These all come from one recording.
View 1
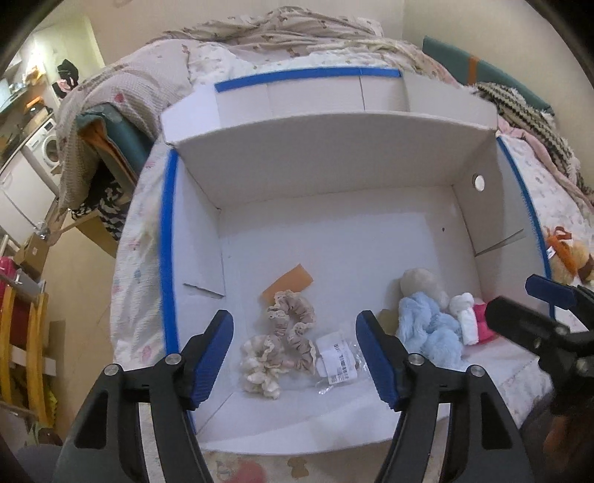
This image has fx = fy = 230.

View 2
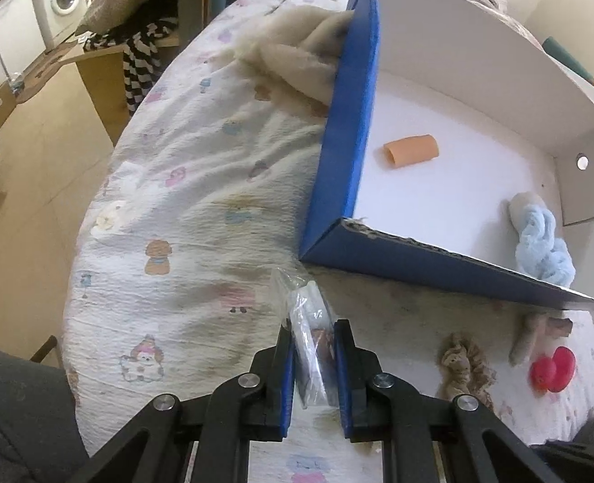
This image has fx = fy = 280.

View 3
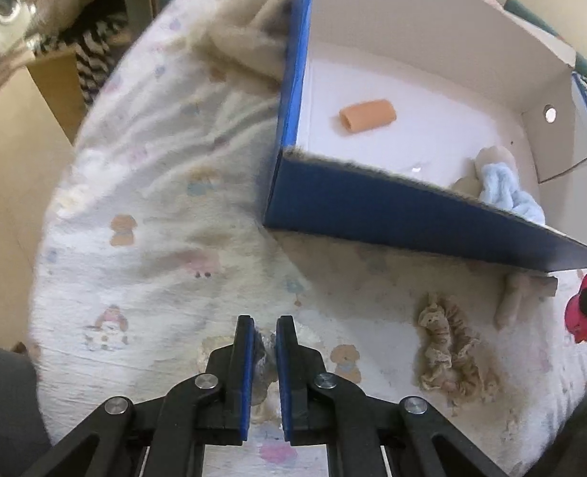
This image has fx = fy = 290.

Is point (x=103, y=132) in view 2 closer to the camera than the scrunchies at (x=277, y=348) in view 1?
No
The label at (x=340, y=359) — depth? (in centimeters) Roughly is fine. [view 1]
21 centimetres
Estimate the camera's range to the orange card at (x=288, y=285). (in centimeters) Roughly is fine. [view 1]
23 centimetres
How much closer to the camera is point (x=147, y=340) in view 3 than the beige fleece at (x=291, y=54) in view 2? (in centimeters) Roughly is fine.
8 centimetres
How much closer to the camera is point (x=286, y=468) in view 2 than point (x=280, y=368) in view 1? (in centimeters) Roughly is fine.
7 centimetres
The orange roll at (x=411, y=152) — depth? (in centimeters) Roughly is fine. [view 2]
22 centimetres
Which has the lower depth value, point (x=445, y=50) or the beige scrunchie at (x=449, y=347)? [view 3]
The beige scrunchie at (x=449, y=347)
